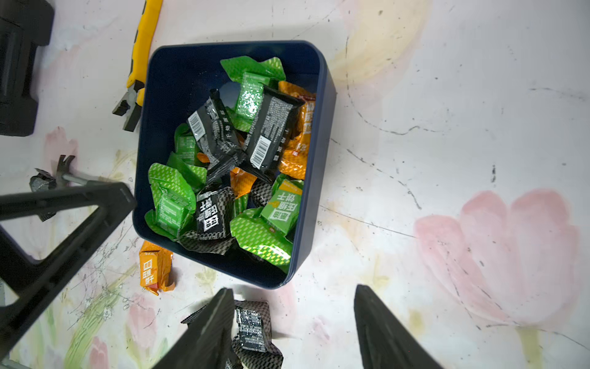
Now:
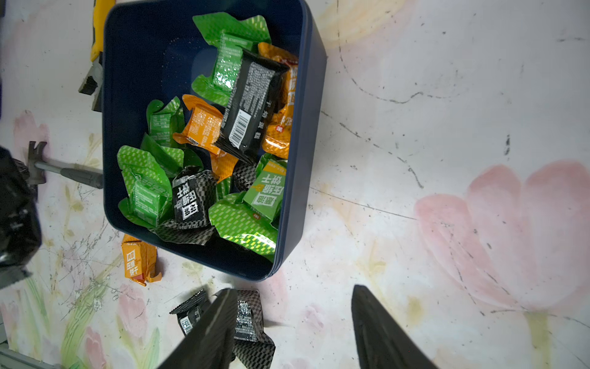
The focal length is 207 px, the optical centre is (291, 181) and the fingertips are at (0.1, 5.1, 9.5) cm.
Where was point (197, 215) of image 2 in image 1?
[217, 227]
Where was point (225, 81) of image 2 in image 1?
[247, 111]
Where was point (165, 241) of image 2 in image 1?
[188, 250]
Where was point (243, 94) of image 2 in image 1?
[264, 123]
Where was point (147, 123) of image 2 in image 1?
[174, 143]
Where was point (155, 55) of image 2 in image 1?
[185, 85]
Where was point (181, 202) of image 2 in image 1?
[203, 215]
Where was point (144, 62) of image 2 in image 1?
[176, 91]
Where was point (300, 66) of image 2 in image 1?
[317, 102]
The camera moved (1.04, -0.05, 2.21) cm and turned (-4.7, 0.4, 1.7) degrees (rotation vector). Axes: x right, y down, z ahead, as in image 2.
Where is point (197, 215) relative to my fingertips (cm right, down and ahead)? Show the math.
In image 1: (217, 227)
Lens distortion: small
With the camera's turn undone = (217, 227) rotated by (4.7, -0.4, -1.7) degrees = (218, 212)
Parallax in x = 218 - 197 = 21 px
Pixels from centre = 218 - 291 = -73 px
Depth = (focal length * move right - pixels from centre * move ahead) / parallax = (207 * 1.04 - (-73) * 2.21) / 21 = (215.28 - (-161.33)) / 21 = 376.61 / 21 = 17.9 cm
Right of the camera ≈ -8.1 cm
Down from the camera ≈ 2.7 cm
Offset = (right, down, depth) - fingertips = (-8.1, 2.7, 17.9) - (0.1, 5.1, 9.5) = (-8.2, -2.4, 8.4) cm
Would the fingertips close on that exact spot? no
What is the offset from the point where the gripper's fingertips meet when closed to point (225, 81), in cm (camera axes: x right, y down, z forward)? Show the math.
In image 1: (247, 111)
Lens distortion: small
With the camera's turn undone = (247, 111) rotated by (4.7, -0.4, -1.7) degrees = (242, 93)
Parallax in x = 242 - 225 = 17 px
Pixels from centre = 242 - 291 = -49 px
Depth = (focal length * move right - pixels from centre * move ahead) / parallax = (207 * 1.04 - (-49) * 2.21) / 17 = (215.28 - (-108.29)) / 17 = 323.57 / 17 = 19.0 cm
Right of the camera ≈ -6.1 cm
Down from the camera ≈ -8.5 cm
Offset = (right, down, depth) - fingertips = (-6.1, -8.5, 19.0) - (0.1, 5.1, 9.5) = (-6.2, -13.6, 9.5) cm
Would the fingertips close on that exact spot? no
